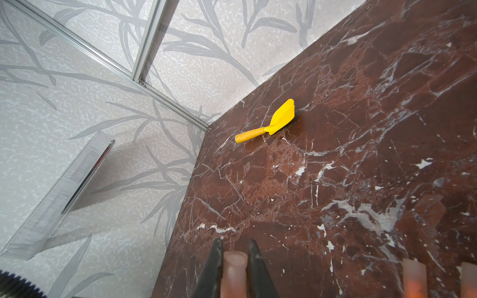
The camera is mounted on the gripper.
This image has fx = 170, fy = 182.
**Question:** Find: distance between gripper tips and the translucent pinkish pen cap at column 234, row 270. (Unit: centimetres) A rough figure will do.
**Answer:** 1cm

